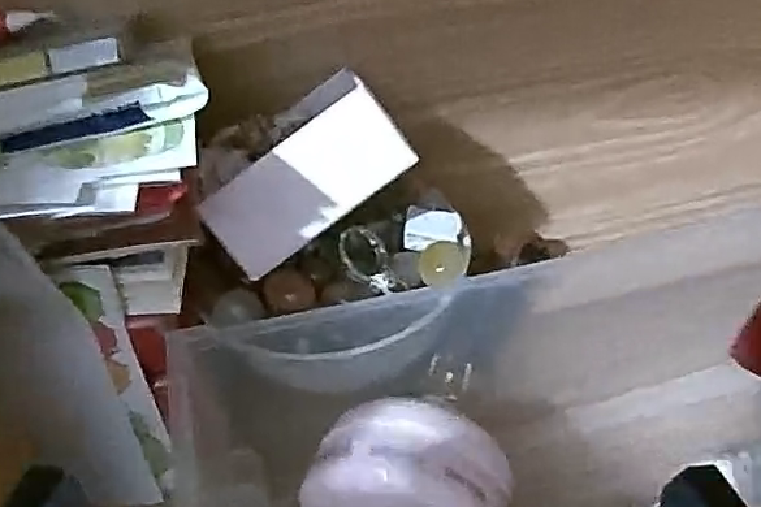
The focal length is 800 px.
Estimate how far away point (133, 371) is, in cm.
25.1
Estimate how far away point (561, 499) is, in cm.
27.0
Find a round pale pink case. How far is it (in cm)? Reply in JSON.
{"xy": [406, 485], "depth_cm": 20.0}
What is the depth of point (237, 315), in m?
0.275
